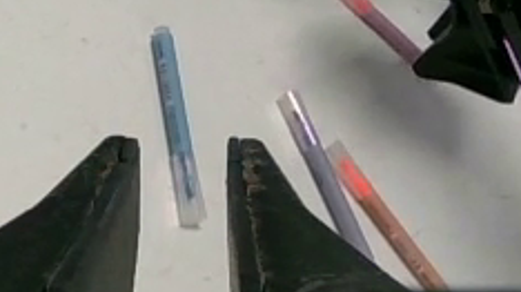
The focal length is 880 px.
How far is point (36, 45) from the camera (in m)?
0.462
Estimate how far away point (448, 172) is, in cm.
61.9
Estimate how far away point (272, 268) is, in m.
0.088
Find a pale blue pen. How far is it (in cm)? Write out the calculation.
Position in the image: (163, 43)
Edge pixels: (157, 30), (194, 225)
Apparent span = √((194 − 157)² + (225 − 30)²) = 198 px
True span ≈ 11.6 cm
Depth = focal length × true span ÷ apparent span = 880 × 11.6 ÷ 198 = 51.6 cm
